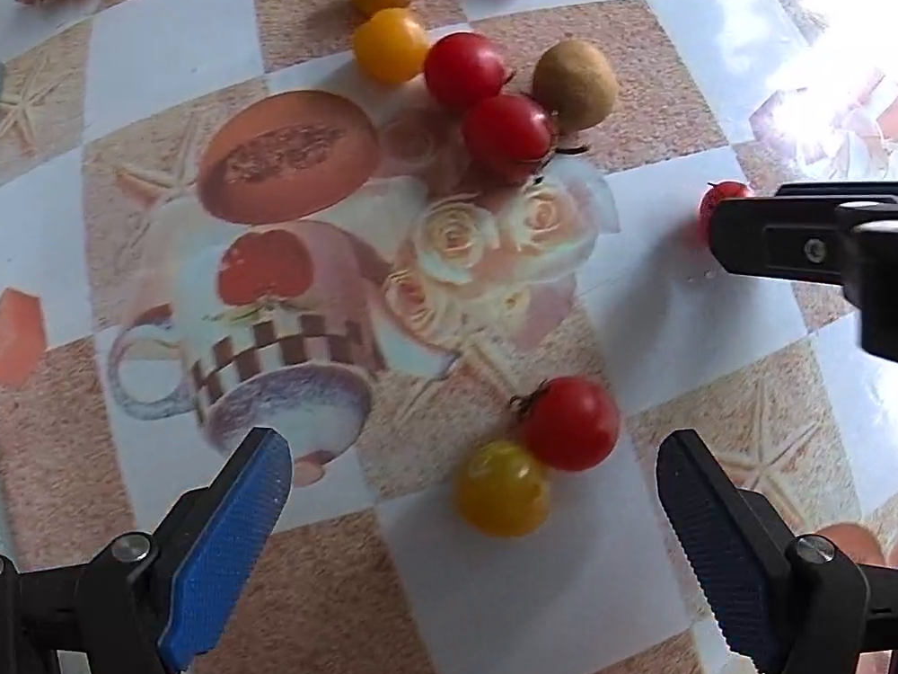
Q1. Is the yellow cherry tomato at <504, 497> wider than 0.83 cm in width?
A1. Yes

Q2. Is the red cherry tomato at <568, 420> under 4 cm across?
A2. Yes

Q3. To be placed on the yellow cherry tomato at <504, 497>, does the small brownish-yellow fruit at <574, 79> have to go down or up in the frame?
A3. down

